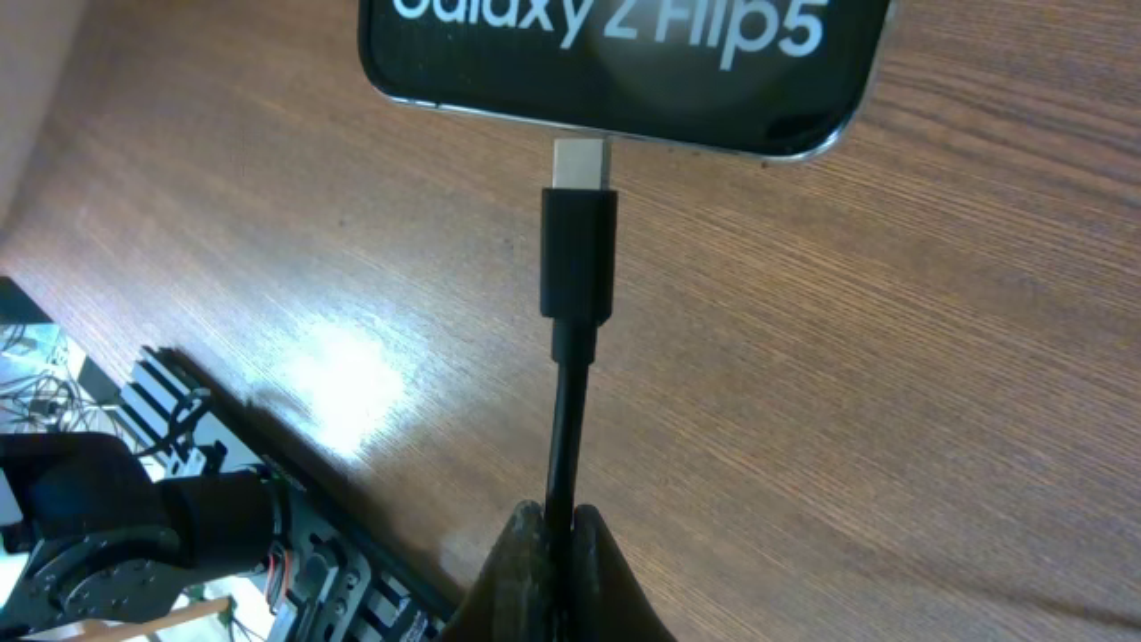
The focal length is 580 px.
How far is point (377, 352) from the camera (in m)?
0.39
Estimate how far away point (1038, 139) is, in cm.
24.5
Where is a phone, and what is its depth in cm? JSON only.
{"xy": [722, 74], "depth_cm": 6.9}
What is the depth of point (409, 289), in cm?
38.2
